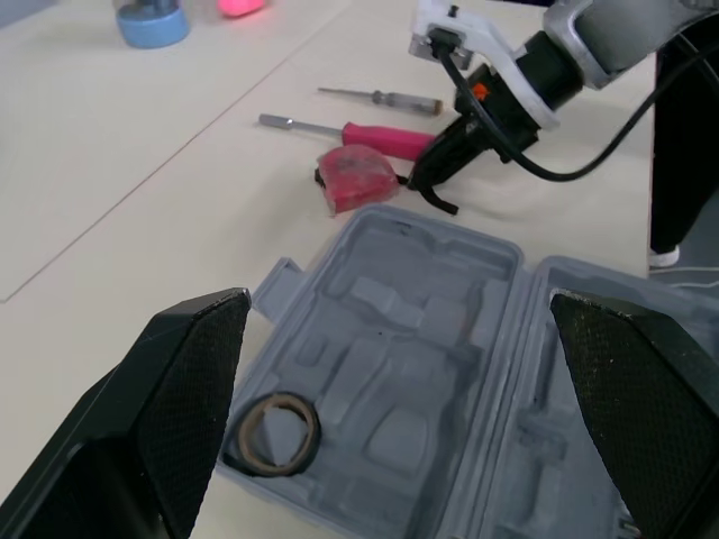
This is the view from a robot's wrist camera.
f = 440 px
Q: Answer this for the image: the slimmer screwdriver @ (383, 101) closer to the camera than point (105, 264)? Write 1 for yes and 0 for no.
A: 0
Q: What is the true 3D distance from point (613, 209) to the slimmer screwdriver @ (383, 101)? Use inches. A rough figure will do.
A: 9 inches
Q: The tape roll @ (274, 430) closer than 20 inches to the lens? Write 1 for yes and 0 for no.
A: 1
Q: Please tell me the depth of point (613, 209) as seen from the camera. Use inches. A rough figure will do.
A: 13 inches
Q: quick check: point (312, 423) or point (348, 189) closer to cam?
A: point (312, 423)
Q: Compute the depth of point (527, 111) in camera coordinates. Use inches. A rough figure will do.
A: 11 inches
